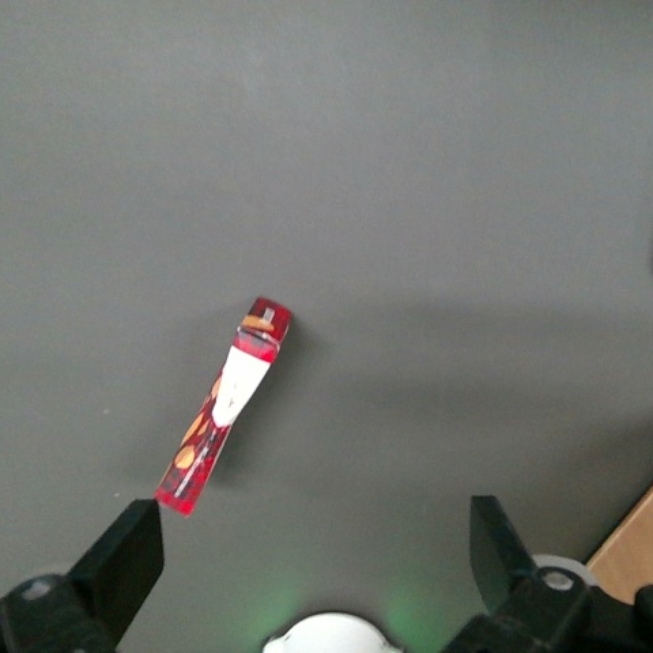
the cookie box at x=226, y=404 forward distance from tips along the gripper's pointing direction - 30.7 cm
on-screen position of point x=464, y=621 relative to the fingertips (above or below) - Below
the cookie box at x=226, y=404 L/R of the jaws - Left
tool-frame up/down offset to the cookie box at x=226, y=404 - 6.3 cm down
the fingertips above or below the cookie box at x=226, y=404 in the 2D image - Below
